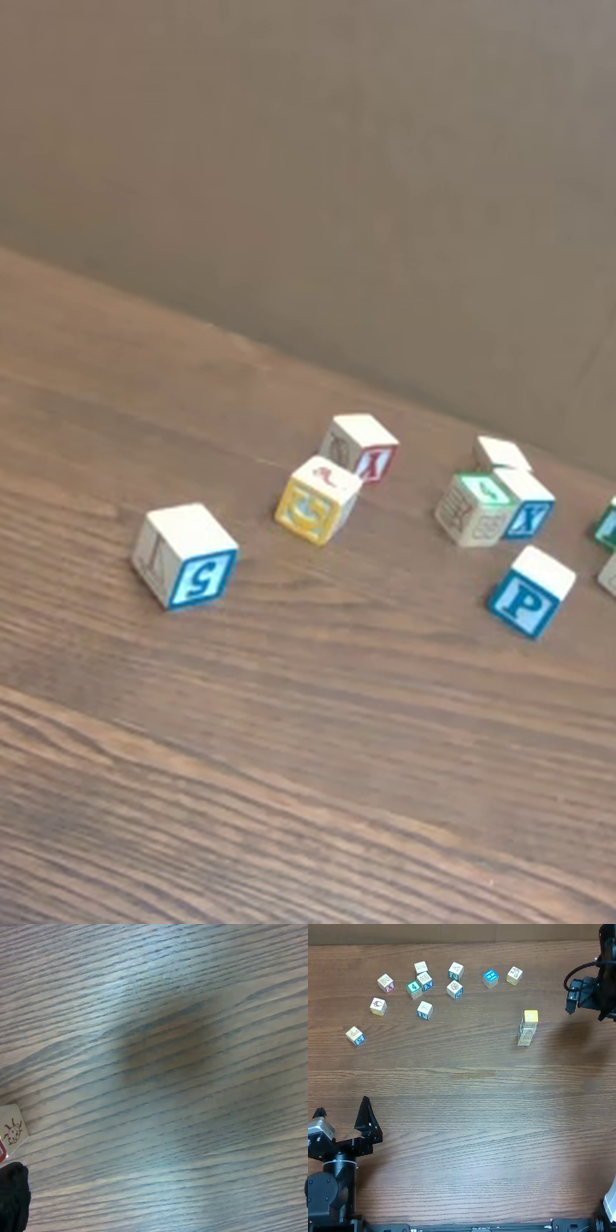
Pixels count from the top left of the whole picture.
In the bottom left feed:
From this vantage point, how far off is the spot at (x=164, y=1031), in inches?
7.9

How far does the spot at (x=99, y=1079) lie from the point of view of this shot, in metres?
0.215

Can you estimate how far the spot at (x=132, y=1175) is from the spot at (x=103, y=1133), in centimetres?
4.5

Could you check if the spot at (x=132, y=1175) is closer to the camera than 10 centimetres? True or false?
false

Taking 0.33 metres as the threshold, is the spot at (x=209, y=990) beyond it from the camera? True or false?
false

